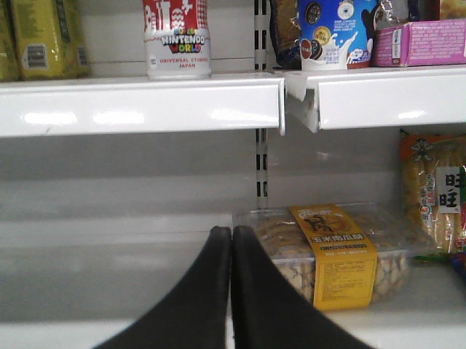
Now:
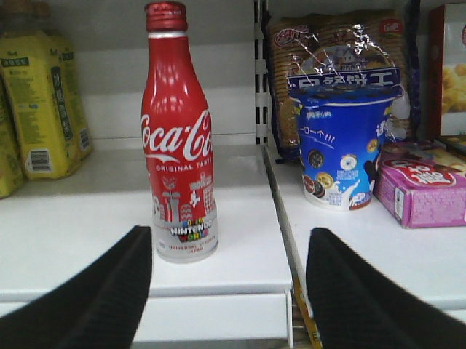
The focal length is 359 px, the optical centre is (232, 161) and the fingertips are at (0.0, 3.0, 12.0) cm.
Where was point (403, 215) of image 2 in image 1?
[401, 53]
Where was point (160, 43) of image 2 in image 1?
out of view
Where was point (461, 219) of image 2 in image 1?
[460, 53]
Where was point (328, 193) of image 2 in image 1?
[325, 50]
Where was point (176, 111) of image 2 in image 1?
out of view
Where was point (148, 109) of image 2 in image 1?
out of view
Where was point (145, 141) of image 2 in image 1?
out of view
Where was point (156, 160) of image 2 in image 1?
out of view
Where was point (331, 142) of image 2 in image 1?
out of view
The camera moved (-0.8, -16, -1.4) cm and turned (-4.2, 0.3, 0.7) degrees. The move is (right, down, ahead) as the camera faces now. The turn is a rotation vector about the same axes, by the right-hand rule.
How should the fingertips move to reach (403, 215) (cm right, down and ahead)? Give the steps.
In image 1: (401, 53)
Lens distortion: small
Without the rotation = (401, 53) rotated by (4.2, -0.3, -0.7) degrees = (401, 22)
Disparity in y = 22 - 215 = -193 px
Pixels from centre = 22 - 161 = -139 px
Depth = (focal length * move down - pixels from centre * move ahead) / disparity = (359 * (-16) - (-139) * (-1.4)) / (-193) = (-5744 - 194.6) / (-193) = -5938.6 / (-193) = 30.8 cm
Right of the camera = (x - centre x) * depth / focal length = (403 - 232) * 30.8 / 359 = 14.7 cm
Down from the camera = (y - centre y) * depth / focal length = (215 - 161) * 30.8 / 359 = 4.6 cm
Offset = (right, down, depth) - fingertips = (14.7, 4.6, 30.8) - (0.0, 3.0, 12.0) = (14.7, 1.6, 18.8) cm
Between the fingers? no
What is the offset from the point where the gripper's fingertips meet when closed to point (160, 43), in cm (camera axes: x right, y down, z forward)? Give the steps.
In image 1: out of view, so can't triangulate
Estimated depth ≈ 23.9 cm
Right of the camera = (x - centre x) * depth / focal length = (160 - 232) * 23.9 / 359 = -4.8 cm
Down from the camera = (y - centre y) * depth / focal length = (43 - 161) * 23.9 / 359 = -7.9 cm
Offset = (right, down, depth) - fingertips = (-4.8, -7.9, 23.9) - (0.0, 3.0, 12.0) = (-4.8, -10.9, 11.9) cm
Between the fingers? no
